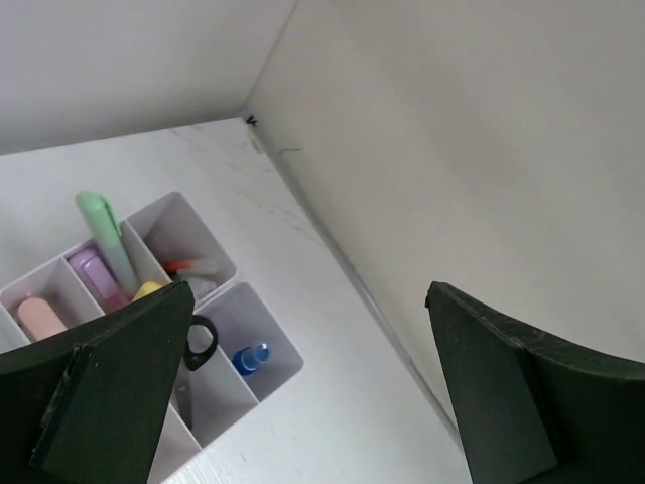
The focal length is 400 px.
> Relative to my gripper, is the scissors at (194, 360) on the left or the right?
The answer is left.
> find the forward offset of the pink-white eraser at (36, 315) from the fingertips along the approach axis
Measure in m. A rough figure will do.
That'd be 0.08 meters.
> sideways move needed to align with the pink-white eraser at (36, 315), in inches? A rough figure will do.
For the pink-white eraser at (36, 315): 9 inches left.
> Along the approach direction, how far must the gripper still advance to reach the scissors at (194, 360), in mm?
50 millimeters along the approach axis.
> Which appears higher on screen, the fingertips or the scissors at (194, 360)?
The fingertips are higher in the image.
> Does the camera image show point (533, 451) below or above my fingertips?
In the camera image, point (533, 451) is below the fingertips.
